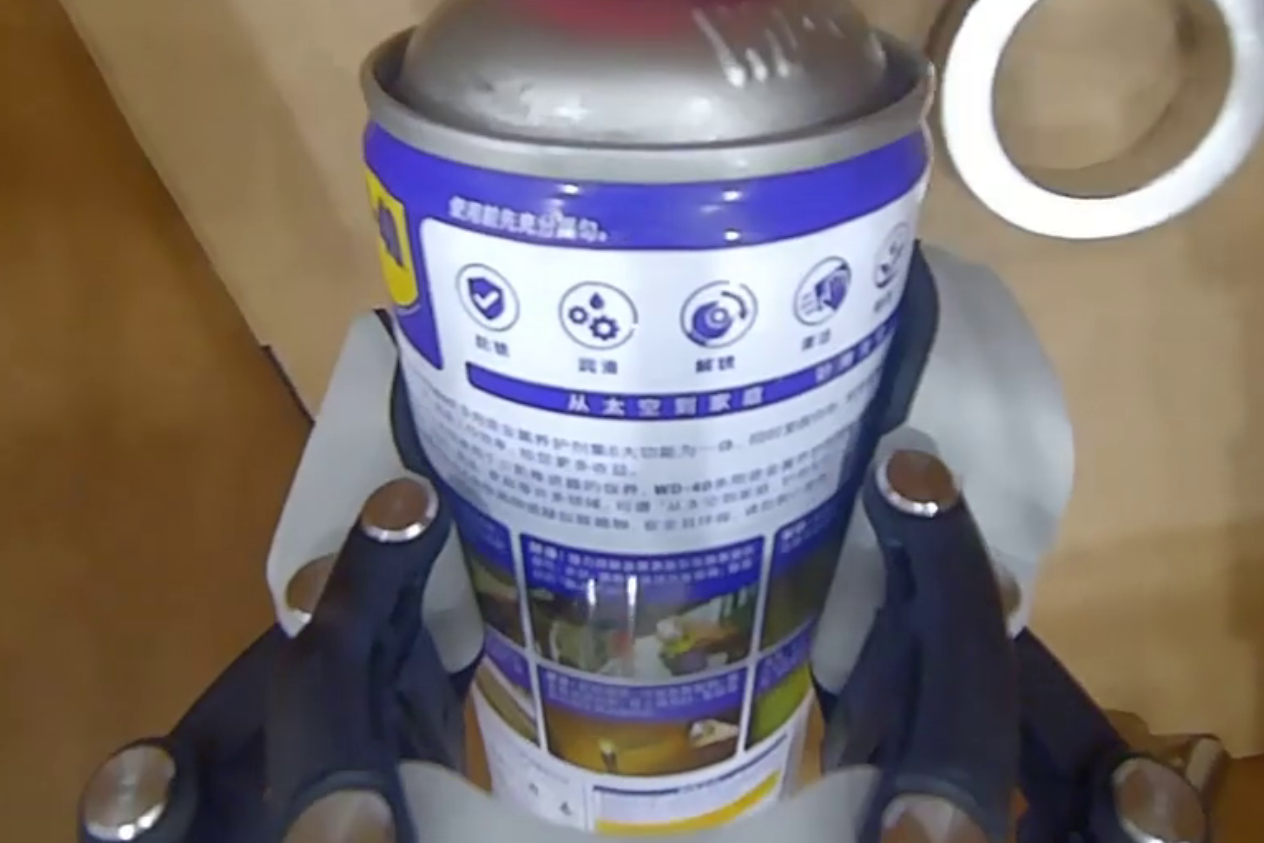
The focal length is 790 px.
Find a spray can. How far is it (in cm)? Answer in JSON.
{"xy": [649, 162], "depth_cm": 6.8}
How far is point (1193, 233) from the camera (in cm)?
13.6
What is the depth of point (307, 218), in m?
0.166
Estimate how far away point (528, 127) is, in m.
0.071
